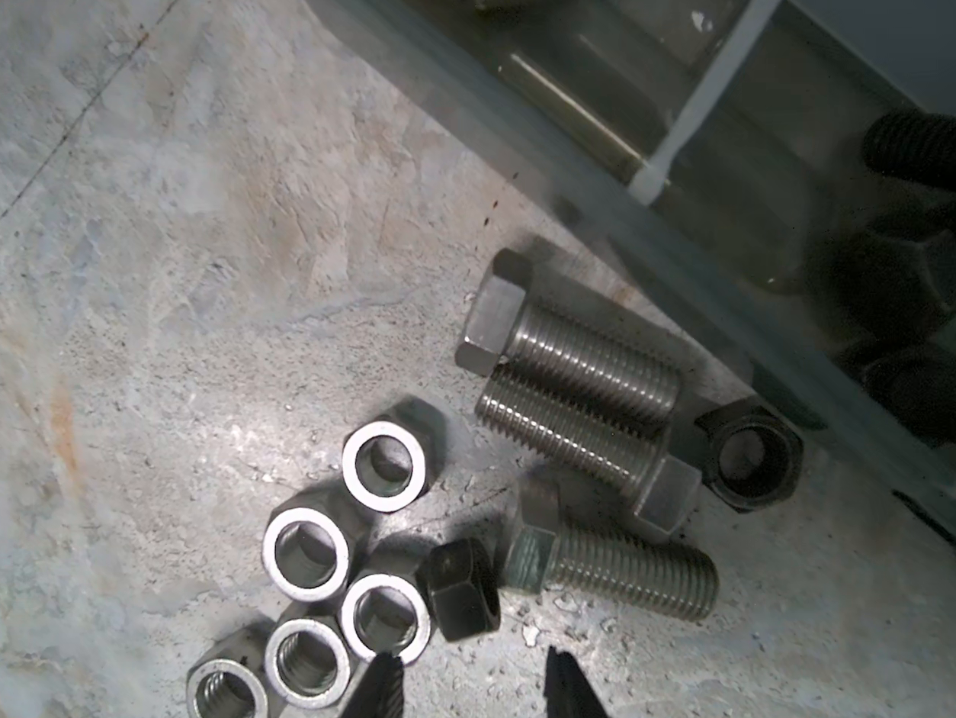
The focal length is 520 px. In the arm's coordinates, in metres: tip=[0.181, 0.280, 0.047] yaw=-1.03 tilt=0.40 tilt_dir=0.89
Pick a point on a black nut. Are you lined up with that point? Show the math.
Black nut: pixel (457, 573)
Going straight down, the gripper lands at: (475, 617)
Error right in the image ~ -0.005 m
Error up in the image ~ 0.008 m
Image right, in the arm's axes = (cos(yaw), sin(yaw)) = (cos(-1.03), sin(-1.03)) = (0.515, -0.857)
Image up, in the arm's axes = (-sin(yaw), cos(yaw)) = (0.857, 0.515)
Move = error right * image right + error up * image up = -0.005 * (0.515, -0.857) + 0.008 * (0.857, 0.515) = (0.004, 0.008) m
New position = tip + move = (0.181, 0.280) + (0.004, 0.008) = (0.185, 0.288) m
Length of the move = sqrt(0.004**2 + 0.008**2) = 0.009 m
Lined up (within 0.02 m)? 0.009 < 0.02, so yes
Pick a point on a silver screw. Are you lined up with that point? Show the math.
Silver screw: pixel (665, 579)
Going straight down, the gripper lands at: (475, 617)
Error right in the image ~ 0.041 m
Error up in the image ~ 0.008 m
Image right, in the arm's axes = (cos(yaw), sin(yaw)) = (cos(-1.03), sin(-1.03)) = (0.515, -0.857)
Image up, in the arm's axes = (-sin(yaw), cos(yaw)) = (0.857, 0.515)
Move = error right * image right + error up * image up = 0.041 * (0.515, -0.857) + 0.008 * (0.857, 0.515) = (0.028, -0.031) m
New position = tip + move = (0.181, 0.280) + (0.028, -0.031) = (0.209, 0.249) m
Length of the move = sqrt(0.028**2 + (-0.031)**2) = 0.042 m
Lined up (within 0.02 m)? 0.042 >= 0.02, so no
